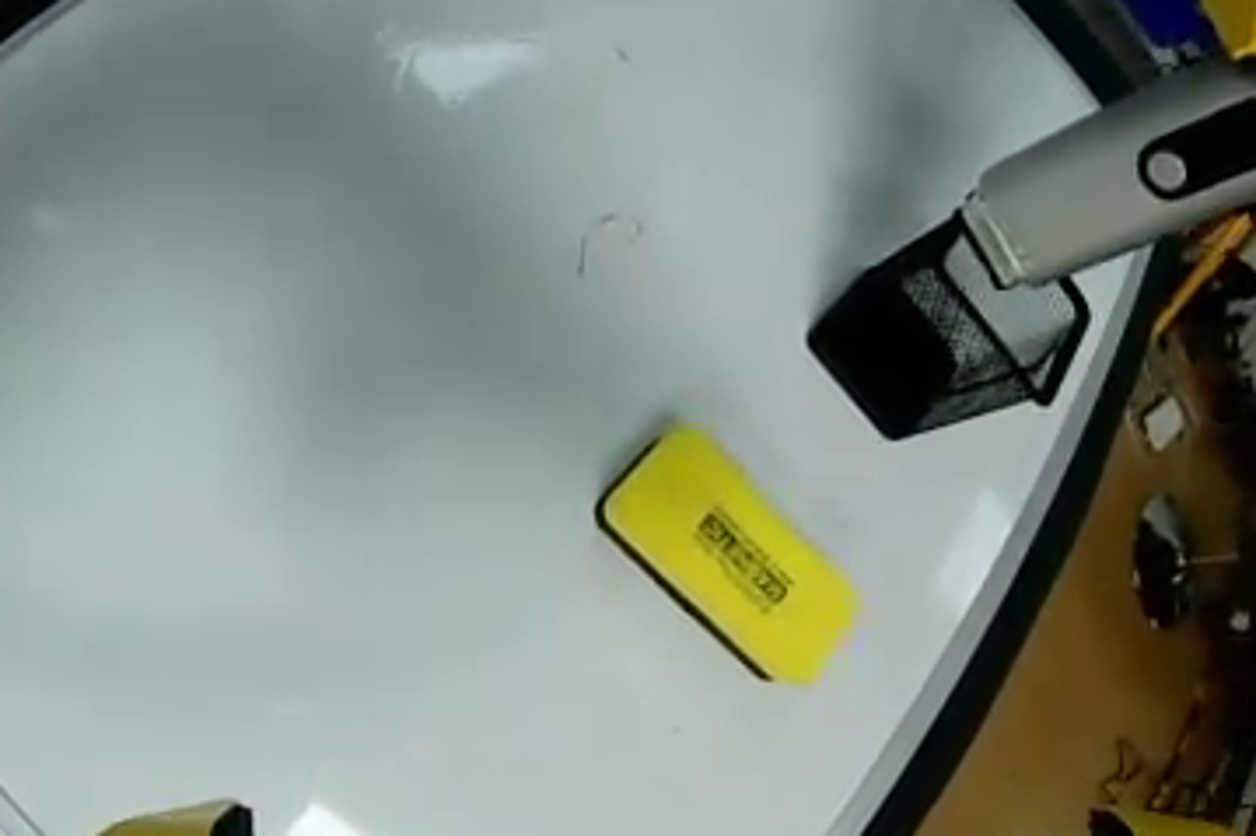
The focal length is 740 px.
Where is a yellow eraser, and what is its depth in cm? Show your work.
Position in the image: (697, 522)
Edge pixels: (636, 461), (832, 657)
Apparent size = √((832 - 636)² + (657 - 461)²) = 277 px
Actual size ≈ 11.3 cm
Depth = focal length × actual size / apparent size = 740 × 11.3 / 277 = 30.2 cm
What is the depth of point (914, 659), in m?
0.345
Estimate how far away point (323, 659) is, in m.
0.243
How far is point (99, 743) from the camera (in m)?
0.201
